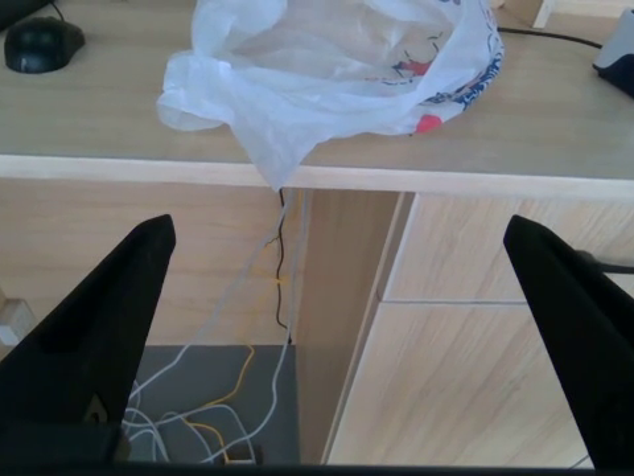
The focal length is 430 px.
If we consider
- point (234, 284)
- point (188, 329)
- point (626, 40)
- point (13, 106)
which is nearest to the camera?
point (13, 106)

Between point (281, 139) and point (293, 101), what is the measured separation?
2.2 cm

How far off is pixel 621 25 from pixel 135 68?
507 mm

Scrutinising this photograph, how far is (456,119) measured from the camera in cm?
36.2

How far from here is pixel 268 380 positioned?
1.116 m

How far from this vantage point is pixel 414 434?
0.567m

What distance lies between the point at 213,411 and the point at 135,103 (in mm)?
903

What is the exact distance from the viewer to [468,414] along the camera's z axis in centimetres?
53.2

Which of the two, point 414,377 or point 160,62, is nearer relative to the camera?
point 160,62

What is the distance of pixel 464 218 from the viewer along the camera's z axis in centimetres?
32.6

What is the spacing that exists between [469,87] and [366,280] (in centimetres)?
19.1

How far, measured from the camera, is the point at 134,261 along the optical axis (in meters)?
0.105

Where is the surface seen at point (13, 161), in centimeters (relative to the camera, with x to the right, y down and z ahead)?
(-19.0, -4.8, 26.6)

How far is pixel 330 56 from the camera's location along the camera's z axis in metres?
0.411

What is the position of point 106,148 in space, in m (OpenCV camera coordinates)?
(-0.138, -0.058, 0.279)

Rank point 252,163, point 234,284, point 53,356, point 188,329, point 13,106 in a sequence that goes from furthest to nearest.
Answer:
point 188,329 → point 234,284 → point 13,106 → point 252,163 → point 53,356

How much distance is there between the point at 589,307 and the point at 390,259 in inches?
10.59

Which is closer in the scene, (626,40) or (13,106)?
(13,106)

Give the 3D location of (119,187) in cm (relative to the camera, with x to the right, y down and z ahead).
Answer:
(-37.8, -9.8, 82.0)

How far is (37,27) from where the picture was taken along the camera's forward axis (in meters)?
0.360

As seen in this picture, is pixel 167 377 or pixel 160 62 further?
pixel 167 377

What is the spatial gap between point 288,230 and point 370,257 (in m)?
0.480

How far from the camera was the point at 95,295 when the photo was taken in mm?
92
